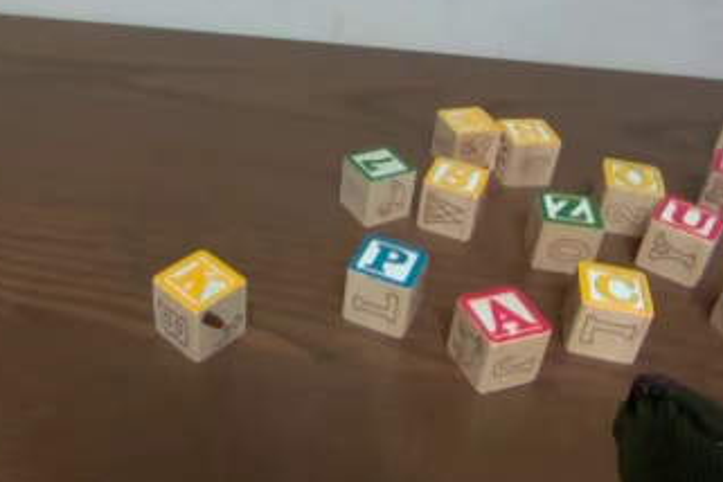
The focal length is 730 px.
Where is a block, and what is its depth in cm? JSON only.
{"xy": [496, 345], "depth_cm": 28.9}
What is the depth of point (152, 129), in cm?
48.8
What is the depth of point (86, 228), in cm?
39.4
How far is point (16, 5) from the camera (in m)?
0.65
